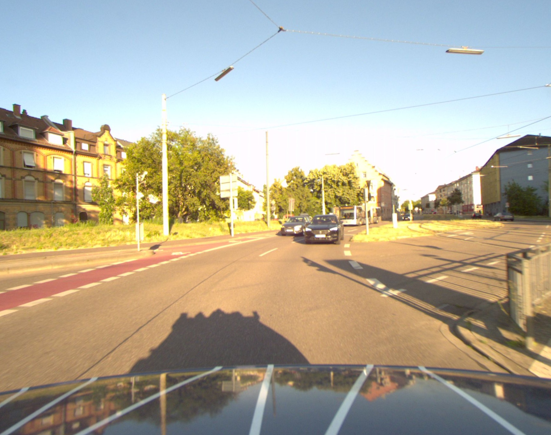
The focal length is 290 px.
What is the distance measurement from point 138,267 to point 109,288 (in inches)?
118

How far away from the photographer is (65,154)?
36637mm

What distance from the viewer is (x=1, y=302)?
5945mm

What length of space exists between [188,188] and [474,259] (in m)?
27.9

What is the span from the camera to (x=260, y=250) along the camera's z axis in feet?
45.5

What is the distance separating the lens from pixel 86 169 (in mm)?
39379

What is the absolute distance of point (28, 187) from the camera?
3312cm

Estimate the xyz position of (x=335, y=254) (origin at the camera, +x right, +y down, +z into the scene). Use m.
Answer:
(2.50, 1.55, 12.40)

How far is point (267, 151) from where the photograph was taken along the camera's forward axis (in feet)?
109

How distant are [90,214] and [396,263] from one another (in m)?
41.6

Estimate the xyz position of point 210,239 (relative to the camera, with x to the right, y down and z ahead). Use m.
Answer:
(-4.60, 1.54, 20.49)

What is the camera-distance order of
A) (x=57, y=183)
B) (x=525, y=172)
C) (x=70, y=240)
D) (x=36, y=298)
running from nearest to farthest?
(x=36, y=298), (x=70, y=240), (x=57, y=183), (x=525, y=172)

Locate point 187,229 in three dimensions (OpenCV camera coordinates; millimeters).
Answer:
(-6824, 952, 22550)

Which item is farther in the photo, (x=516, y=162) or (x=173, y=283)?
(x=516, y=162)

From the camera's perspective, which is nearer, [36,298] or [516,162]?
[36,298]

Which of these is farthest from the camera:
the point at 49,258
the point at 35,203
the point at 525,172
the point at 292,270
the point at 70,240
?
the point at 525,172

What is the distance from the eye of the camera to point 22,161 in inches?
1278

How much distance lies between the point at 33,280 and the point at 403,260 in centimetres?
1163

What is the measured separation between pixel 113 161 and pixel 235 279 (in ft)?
141

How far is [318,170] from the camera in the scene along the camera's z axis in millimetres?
78177

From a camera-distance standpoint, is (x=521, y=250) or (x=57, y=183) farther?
(x=57, y=183)

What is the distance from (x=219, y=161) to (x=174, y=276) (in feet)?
88.6

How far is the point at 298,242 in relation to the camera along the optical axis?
18.1 m
